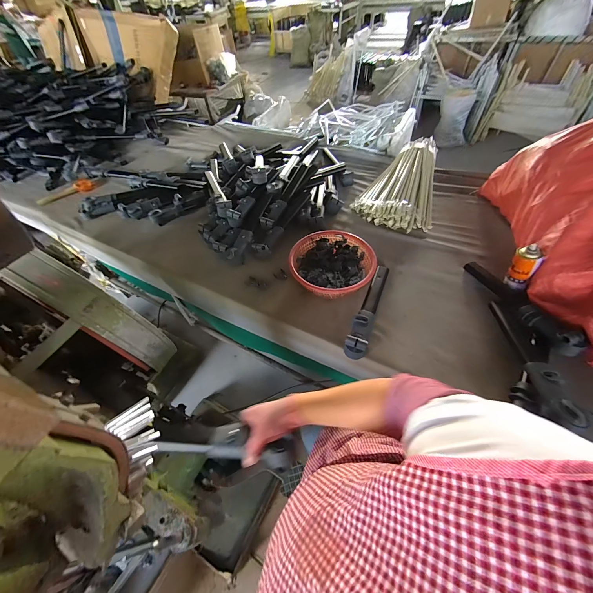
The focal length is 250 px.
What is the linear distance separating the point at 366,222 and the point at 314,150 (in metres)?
0.85

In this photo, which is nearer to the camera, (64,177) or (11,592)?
(11,592)

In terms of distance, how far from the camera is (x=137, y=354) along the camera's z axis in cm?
55.4

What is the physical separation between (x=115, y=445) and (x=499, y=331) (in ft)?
3.14

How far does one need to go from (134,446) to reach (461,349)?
2.733ft

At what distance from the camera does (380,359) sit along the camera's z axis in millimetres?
766

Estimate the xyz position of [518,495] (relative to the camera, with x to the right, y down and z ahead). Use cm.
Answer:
(12.4, 11.2, 14.1)

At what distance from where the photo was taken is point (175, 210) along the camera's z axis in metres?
1.29

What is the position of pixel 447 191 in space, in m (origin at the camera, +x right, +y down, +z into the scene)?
(0.800, -0.553, 1.330)

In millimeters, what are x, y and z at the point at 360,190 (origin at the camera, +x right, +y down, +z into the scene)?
(347, -575, 1362)

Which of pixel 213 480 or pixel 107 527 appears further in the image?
pixel 213 480

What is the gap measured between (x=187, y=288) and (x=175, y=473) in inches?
27.60

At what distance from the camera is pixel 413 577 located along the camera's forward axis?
15.7 centimetres

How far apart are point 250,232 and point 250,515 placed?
1.23m

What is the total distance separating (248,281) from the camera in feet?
3.19

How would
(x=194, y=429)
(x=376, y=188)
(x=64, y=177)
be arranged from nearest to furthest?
1. (x=194, y=429)
2. (x=376, y=188)
3. (x=64, y=177)

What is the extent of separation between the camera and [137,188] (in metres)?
1.44

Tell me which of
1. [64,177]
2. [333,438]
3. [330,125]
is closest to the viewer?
[333,438]

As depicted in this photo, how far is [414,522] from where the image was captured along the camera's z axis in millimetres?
171

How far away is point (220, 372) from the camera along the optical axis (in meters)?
1.57

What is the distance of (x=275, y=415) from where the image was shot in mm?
433

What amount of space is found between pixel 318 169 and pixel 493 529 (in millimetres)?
1329
